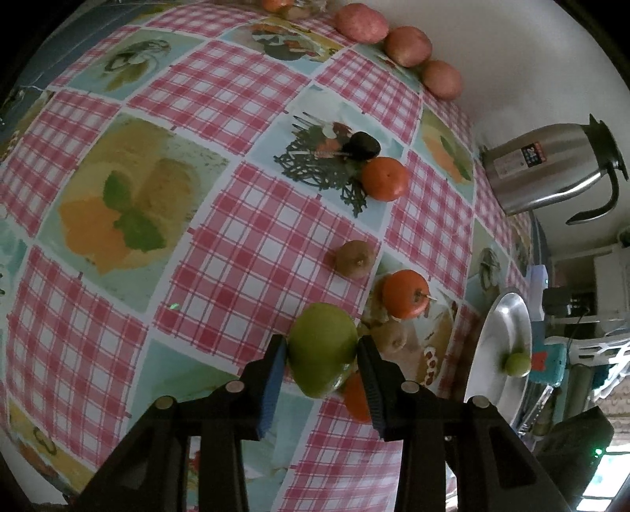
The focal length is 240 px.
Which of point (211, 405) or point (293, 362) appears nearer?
point (211, 405)

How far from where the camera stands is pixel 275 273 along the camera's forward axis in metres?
0.15

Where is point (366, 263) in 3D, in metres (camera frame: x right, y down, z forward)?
(0.030, -0.009, 0.152)

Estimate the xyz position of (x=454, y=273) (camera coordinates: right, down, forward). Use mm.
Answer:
(142, -3, 226)

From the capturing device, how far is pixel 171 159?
12.7 cm

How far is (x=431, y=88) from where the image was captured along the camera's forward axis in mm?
265

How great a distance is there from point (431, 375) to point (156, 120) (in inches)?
12.59

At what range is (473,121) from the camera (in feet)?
1.08

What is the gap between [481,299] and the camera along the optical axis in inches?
9.70

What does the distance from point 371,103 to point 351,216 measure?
0.479ft

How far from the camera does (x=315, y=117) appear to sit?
17.6 cm

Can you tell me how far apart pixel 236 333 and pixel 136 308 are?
6.5cm

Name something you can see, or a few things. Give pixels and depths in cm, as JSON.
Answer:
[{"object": "kiwi", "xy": [390, 337], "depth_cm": 15.8}, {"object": "checked tablecloth", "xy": [244, 244], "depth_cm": 14.4}, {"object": "green apple", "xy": [322, 349], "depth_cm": 11.5}, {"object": "orange", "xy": [356, 398], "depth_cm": 13.6}]

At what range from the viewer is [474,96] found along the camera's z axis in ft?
0.92

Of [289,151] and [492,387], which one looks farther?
[492,387]

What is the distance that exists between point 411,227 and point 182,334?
0.20 metres

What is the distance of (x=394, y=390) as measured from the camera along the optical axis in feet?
0.26

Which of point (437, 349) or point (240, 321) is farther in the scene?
point (437, 349)
